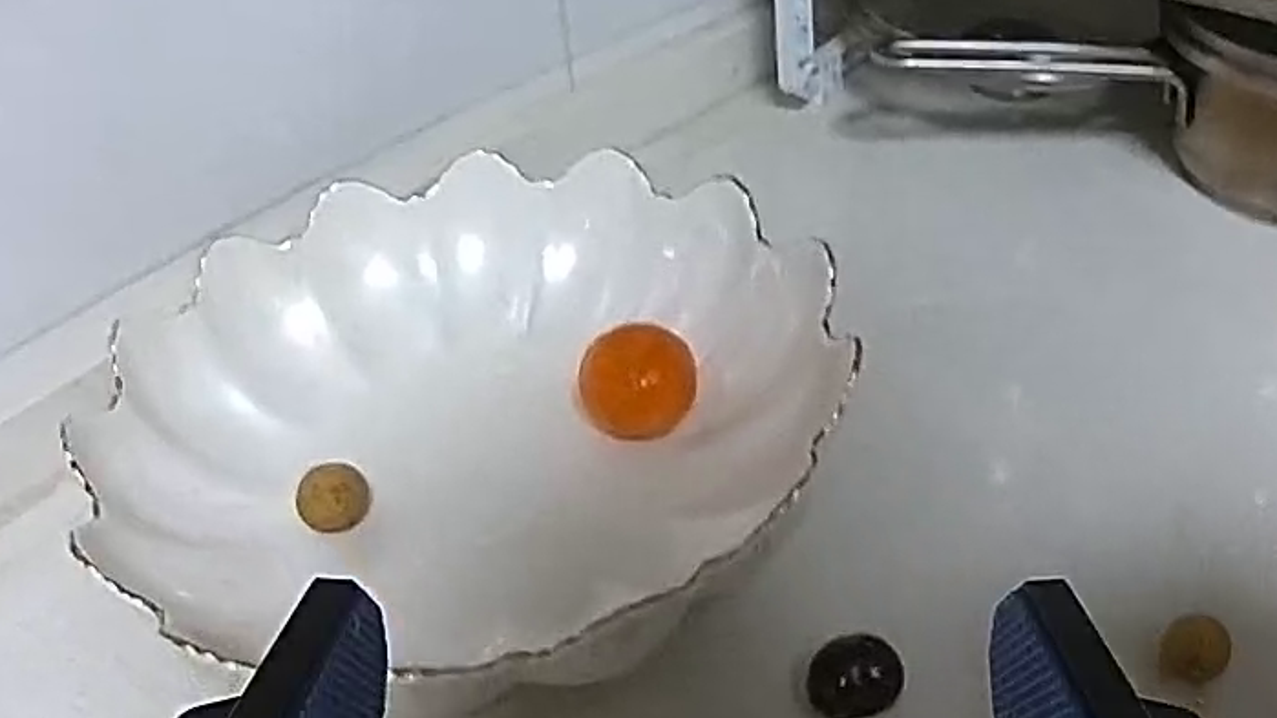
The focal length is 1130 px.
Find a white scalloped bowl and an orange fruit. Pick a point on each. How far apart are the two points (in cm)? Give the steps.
White scalloped bowl: at (263, 348), depth ≈ 45.2 cm
Orange fruit: at (638, 379), depth ≈ 41.4 cm
Difference across the image ≈ 16.1 cm
Depth difference = 45.2 - 41.4 = 3.8 cm
Distance = √(difference across the image² + depth difference²) = √(16.1² + 3.8²) = 16.5 cm
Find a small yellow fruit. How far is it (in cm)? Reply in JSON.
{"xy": [1190, 649], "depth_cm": 31.2}
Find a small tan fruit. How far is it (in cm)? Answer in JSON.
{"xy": [331, 497], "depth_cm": 38.8}
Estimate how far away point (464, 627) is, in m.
0.359
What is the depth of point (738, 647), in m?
0.353
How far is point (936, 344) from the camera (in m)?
0.475
